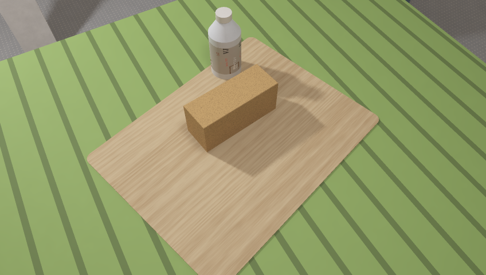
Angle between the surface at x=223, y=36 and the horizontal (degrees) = 57
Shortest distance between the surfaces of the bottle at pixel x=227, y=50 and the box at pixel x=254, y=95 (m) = 0.053
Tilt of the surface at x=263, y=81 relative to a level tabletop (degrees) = 0
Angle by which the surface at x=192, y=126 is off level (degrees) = 90
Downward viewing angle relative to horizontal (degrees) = 56
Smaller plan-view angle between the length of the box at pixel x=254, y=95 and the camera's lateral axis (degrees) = 38
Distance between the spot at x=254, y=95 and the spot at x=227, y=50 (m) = 0.119
